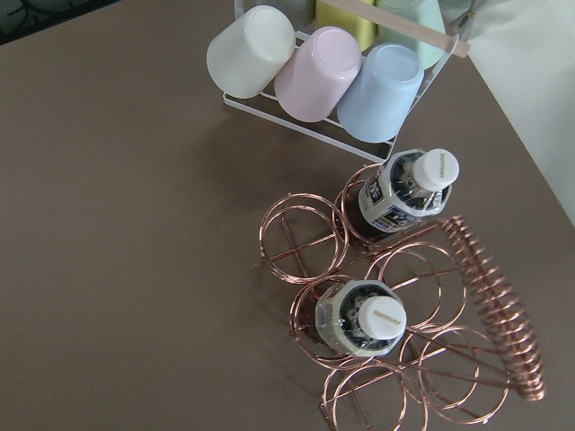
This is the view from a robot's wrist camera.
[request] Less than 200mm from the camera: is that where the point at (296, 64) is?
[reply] no
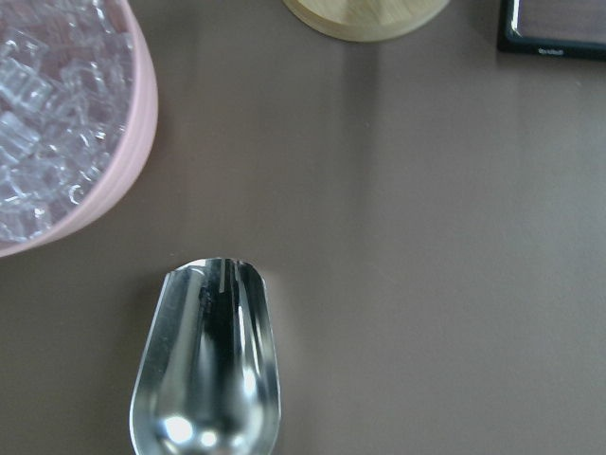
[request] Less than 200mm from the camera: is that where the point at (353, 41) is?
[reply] no
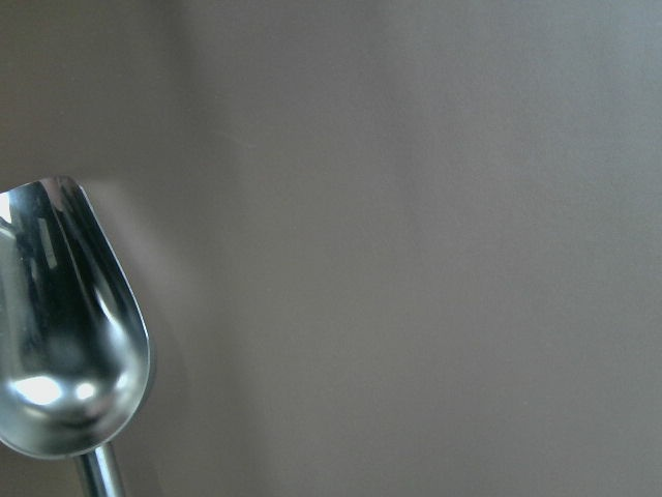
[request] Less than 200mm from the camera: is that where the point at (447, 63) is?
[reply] no
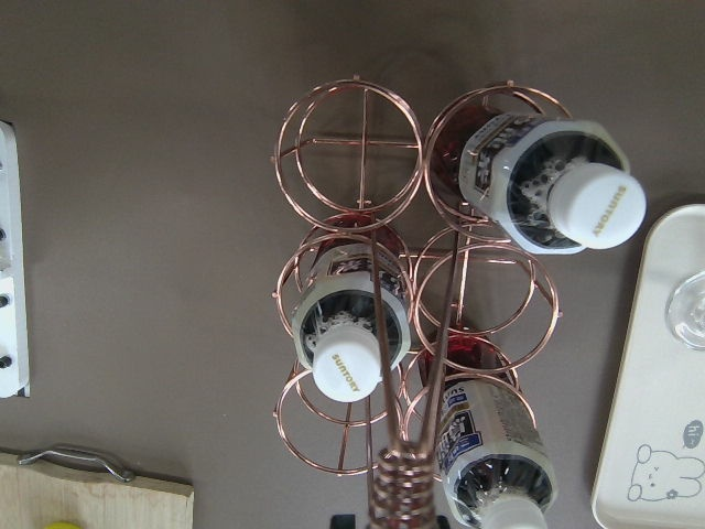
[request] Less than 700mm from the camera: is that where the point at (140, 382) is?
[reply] yes
